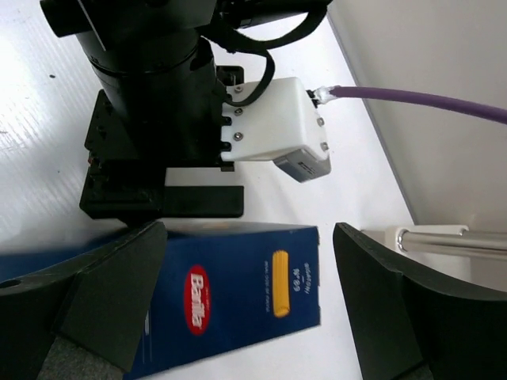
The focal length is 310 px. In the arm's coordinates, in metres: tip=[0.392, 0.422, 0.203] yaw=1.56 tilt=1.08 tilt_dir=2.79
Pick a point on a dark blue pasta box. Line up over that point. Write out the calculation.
Dark blue pasta box: at (236, 286)
Going straight down, the gripper lands at: (202, 226)
Offset right in the picture ≈ 0.017 m
Offset up in the picture ≈ -0.038 m
Picture right, in the arm's axes = (cos(yaw), sin(yaw)) = (cos(1.56), sin(1.56)) = (0.011, 1.000)
Picture up, in the arm's axes = (-sin(yaw), cos(yaw)) = (-1.000, 0.011)
Move = offset right × picture right + offset up × picture up = 0.017 × (0.011, 1.000) + (-0.038) × (-1.000, 0.011) = (0.038, 0.017) m
Target = tip + move = (0.392, 0.422) + (0.038, 0.017) = (0.430, 0.439) m
Length of the move = √(0.038² + 0.017²) = 0.042 m
Lined up before moving (within 0.02 m)? 0.042 ≥ 0.02, so no
